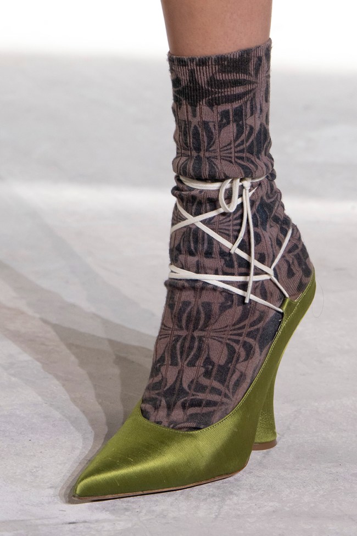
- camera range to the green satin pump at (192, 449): 92.6cm
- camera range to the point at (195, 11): 91.8cm
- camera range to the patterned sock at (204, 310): 96.8cm
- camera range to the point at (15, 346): 120.3cm
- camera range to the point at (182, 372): 96.5cm
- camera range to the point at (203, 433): 93.6cm
